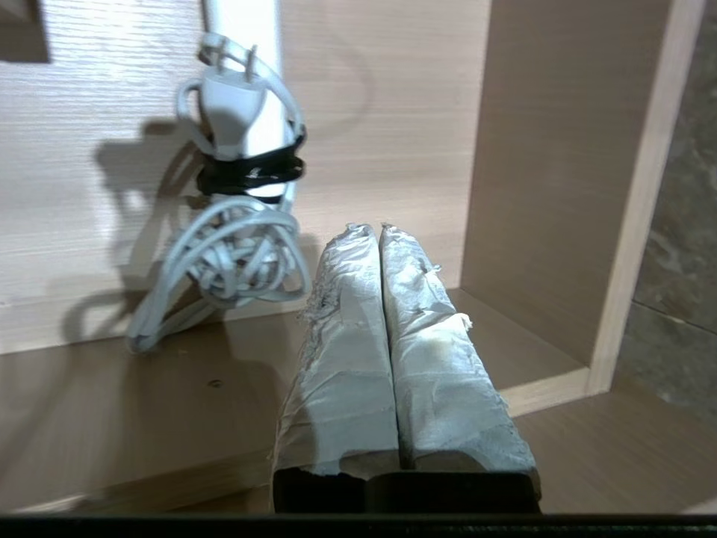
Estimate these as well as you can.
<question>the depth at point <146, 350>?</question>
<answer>The camera sees point <146, 350> at a depth of 24.5 centimetres.</answer>
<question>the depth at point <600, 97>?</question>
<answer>The camera sees point <600, 97> at a depth of 22.7 centimetres.</answer>
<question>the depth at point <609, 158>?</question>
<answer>The camera sees point <609, 158> at a depth of 22.6 centimetres.</answer>
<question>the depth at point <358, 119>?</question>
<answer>The camera sees point <358, 119> at a depth of 27.3 centimetres.</answer>
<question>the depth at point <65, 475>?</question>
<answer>The camera sees point <65, 475> at a depth of 16.6 centimetres.</answer>
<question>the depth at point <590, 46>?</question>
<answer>The camera sees point <590, 46> at a depth of 23.2 centimetres.</answer>
